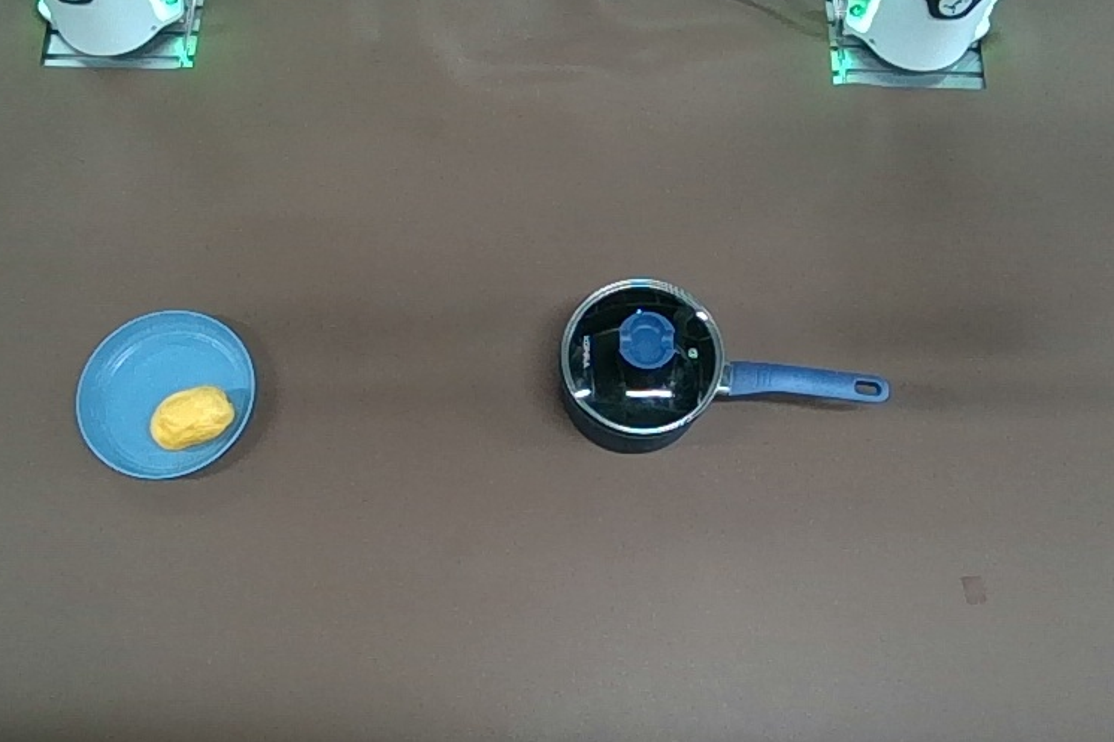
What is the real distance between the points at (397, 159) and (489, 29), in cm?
21.8
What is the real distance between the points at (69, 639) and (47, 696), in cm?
5.9
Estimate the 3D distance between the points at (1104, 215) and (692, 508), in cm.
63.7
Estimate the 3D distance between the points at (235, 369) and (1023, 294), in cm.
92.6
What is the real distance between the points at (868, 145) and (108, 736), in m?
1.10
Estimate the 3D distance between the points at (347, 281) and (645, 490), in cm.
42.8
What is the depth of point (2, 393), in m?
1.11
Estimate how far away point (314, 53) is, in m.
1.26
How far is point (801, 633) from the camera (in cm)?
102.6
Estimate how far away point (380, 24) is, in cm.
126.3
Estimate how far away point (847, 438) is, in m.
1.10
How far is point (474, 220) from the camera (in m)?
1.19
